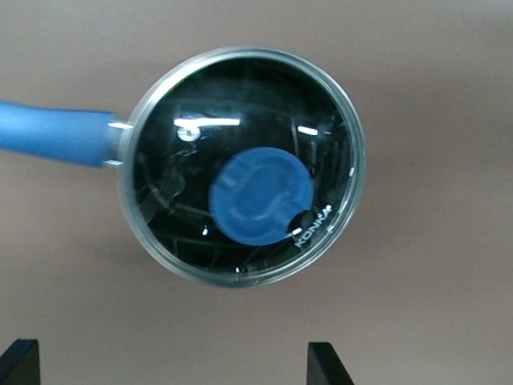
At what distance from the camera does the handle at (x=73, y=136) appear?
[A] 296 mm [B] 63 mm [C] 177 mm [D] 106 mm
[A] 296 mm
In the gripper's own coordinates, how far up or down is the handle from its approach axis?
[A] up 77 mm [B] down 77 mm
[A] up 77 mm
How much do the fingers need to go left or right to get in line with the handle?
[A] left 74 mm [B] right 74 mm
[A] left 74 mm
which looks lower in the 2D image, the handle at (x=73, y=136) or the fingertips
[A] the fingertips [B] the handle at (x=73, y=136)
[A] the fingertips
